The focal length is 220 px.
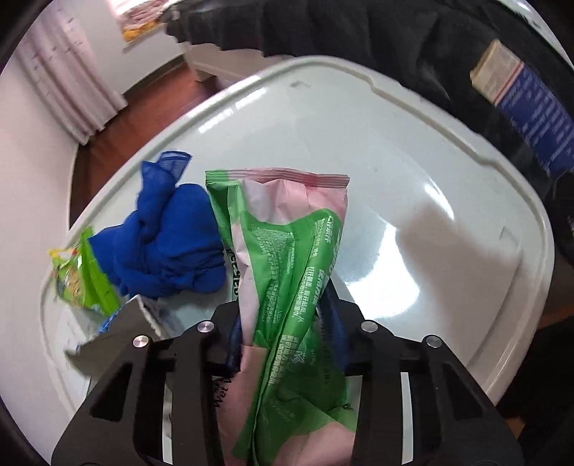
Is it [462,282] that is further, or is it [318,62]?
[318,62]

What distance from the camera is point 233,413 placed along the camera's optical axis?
56mm

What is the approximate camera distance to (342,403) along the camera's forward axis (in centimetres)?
8.6

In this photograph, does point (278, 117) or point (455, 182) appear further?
point (278, 117)

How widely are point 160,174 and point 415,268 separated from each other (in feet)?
0.575

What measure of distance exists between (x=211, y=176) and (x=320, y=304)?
0.270 ft

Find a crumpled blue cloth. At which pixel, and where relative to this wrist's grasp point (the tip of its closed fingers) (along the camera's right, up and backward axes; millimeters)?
[169, 240], offset (-68, 31, 19)

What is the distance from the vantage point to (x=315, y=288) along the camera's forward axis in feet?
0.282

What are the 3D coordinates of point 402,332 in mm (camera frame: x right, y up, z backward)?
(72, -63, -117)

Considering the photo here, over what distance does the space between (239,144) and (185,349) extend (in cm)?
18.8

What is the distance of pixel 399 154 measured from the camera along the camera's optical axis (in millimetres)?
172

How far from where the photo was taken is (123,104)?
1.086 m

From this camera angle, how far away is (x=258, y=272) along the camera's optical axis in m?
0.085

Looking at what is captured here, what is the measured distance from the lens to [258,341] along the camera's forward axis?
7.6 cm

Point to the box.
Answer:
[524, 97]

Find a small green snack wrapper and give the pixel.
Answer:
[79, 276]

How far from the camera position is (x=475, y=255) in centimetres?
12.6

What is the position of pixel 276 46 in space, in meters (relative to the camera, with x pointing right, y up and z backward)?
(-0.028, 0.406, -0.351)

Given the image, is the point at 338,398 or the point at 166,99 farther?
the point at 166,99

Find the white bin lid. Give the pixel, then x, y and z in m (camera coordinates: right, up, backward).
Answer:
(413,151), at (0.115, 0.077, -0.172)

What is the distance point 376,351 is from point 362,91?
270 mm
